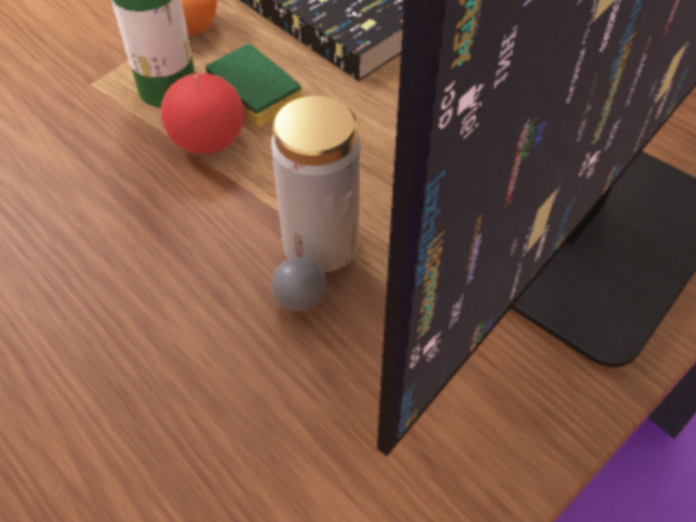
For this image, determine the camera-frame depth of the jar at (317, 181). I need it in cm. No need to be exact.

55 cm

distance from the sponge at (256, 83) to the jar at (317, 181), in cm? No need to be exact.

24 cm

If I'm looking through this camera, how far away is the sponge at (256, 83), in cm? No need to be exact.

75 cm

